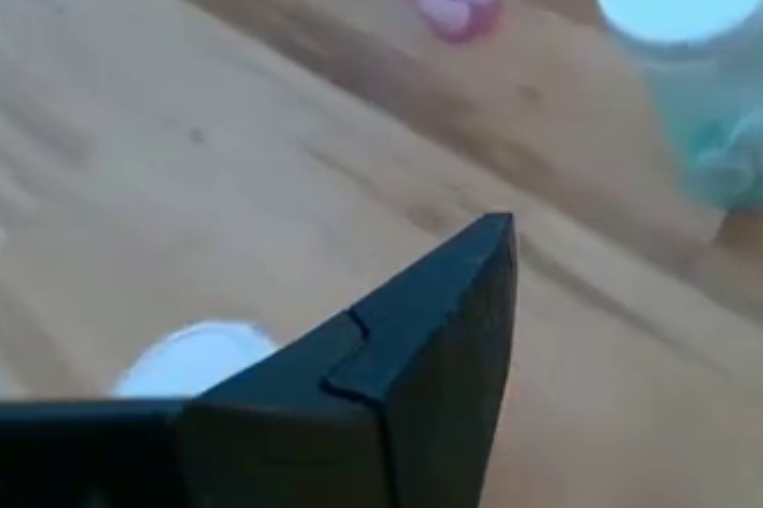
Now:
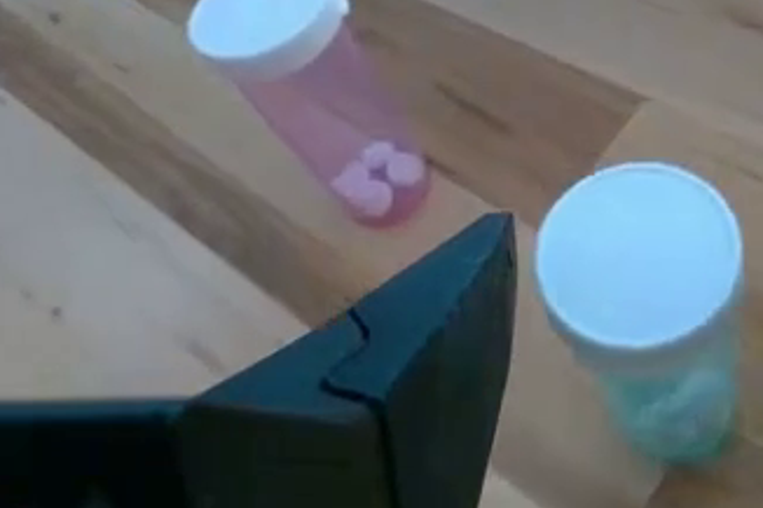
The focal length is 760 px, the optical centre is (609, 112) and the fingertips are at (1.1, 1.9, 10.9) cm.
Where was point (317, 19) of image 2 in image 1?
out of view
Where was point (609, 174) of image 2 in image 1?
out of view
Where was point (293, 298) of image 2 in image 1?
[392, 106]
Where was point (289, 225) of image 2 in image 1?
[382, 47]
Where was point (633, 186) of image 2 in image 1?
out of view
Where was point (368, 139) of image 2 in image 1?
out of view
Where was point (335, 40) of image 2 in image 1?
out of view
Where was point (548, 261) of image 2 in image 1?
out of view
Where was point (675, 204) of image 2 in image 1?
out of view
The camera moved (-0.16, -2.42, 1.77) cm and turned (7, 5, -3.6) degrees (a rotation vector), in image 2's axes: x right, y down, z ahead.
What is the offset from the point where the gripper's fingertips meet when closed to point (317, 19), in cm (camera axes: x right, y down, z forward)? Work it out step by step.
Same point in image 1: out of view, so can't triangulate
Estimated depth ≈ 13.4 cm
Right of the camera = (x - centre x) · depth / focal length = (317 - 609) · 13.4 / 760 = -5.1 cm
Down from the camera = (y - centre y) · depth / focal length = (19 - 112) · 13.4 / 760 = -1.6 cm
From the fingertips = (right, down, depth) - fingertips = (-5.1, -1.6, 13.4) - (1.1, 1.9, 10.9) = (-6.2, -3.5, 2.5) cm
Between the fingers? no
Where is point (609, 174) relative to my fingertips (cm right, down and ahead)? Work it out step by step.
Same point in image 1: out of view, so can't triangulate
Estimated depth ≈ 10.3 cm
Right of the camera = (x - centre x) · depth / focal length = (609 - 609) · 10.3 / 760 = 0.0 cm
Down from the camera = (y - centre y) · depth / focal length = (174 - 112) · 10.3 / 760 = 0.8 cm
From the fingertips = (right, down, depth) - fingertips = (0.0, 0.8, 10.3) - (1.1, 1.9, 10.9) = (-1.1, -1.1, -0.6) cm
Between the fingers? maybe
